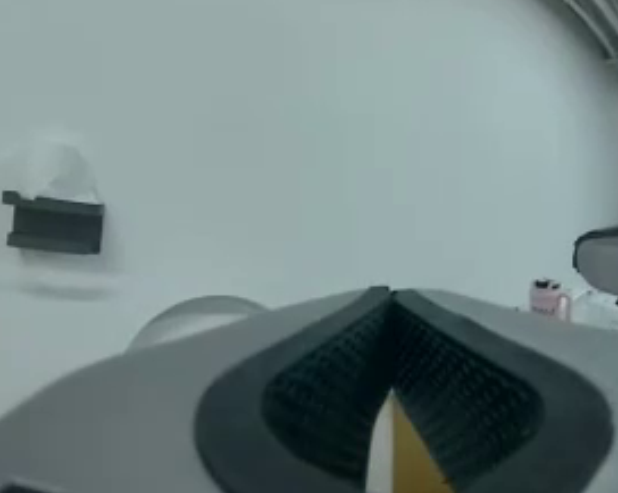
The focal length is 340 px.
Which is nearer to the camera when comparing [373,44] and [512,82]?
[373,44]

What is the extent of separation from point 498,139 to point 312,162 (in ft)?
2.985

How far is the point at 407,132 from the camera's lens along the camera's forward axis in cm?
101.4

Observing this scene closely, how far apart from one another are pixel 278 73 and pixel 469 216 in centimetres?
84.3

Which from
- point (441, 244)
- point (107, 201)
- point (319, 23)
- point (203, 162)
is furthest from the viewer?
point (441, 244)

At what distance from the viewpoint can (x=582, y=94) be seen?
70.66 inches

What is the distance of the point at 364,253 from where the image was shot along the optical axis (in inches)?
38.26

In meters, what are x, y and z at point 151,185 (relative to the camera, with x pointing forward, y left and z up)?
(0.712, 0.332, 0.112)

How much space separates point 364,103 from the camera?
36.71 inches

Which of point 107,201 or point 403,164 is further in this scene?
point 403,164

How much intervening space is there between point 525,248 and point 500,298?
0.934ft

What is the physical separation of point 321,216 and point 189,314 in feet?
1.402

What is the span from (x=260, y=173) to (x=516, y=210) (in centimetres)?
114.8

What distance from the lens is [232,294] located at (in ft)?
2.677

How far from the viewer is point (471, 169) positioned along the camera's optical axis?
1175 mm

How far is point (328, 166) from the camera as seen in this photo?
2.940ft

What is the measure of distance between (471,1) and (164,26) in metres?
1.328

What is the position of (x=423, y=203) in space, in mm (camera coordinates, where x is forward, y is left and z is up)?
(1067, -366, 128)

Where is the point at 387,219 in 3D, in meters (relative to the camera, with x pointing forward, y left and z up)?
(1.000, -0.227, 0.074)

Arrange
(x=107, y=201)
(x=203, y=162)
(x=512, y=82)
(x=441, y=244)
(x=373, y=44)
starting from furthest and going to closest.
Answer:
(x=512, y=82) → (x=441, y=244) → (x=373, y=44) → (x=203, y=162) → (x=107, y=201)

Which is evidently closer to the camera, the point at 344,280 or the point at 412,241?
the point at 344,280

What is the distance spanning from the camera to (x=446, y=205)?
1119 mm

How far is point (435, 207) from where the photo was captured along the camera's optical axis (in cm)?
109.3
